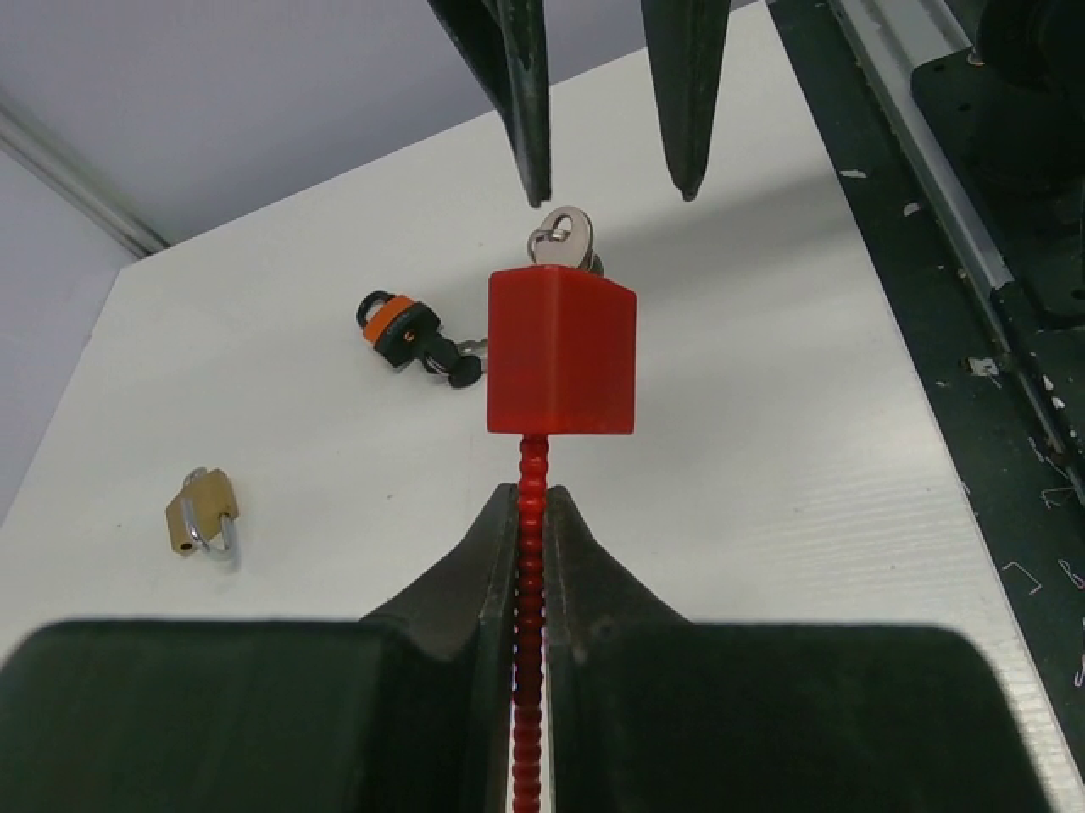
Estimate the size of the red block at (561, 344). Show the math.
Actual size ≈ 3.0 cm
Opposite edges: (561, 266), (561, 432)
Size in pixels = 432 − 266 = 166 px
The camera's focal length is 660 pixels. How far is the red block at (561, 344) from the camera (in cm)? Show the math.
Distance = focal length × actual size ÷ size in pixels = 660 × 3.0 ÷ 166 = 11.9 cm
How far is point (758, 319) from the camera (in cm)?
35.9
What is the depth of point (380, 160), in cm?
61.9
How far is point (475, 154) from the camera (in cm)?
55.6
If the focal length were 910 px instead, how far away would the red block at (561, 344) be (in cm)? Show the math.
Distance = focal length × actual size ÷ size in pixels = 910 × 3.0 ÷ 166 = 16.4 cm
